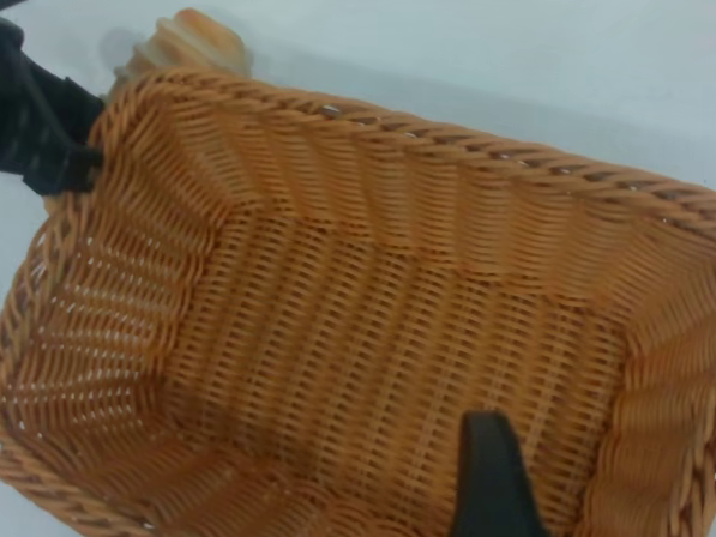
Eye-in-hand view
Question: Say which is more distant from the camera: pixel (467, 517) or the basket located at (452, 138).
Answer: basket located at (452, 138)

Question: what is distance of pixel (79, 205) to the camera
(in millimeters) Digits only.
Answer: 326

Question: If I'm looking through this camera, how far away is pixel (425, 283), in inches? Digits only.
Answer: 14.3

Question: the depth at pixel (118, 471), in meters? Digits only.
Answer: 0.319

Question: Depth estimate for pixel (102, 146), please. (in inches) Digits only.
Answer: 13.1

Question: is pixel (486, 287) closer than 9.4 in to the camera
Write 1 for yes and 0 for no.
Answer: 0

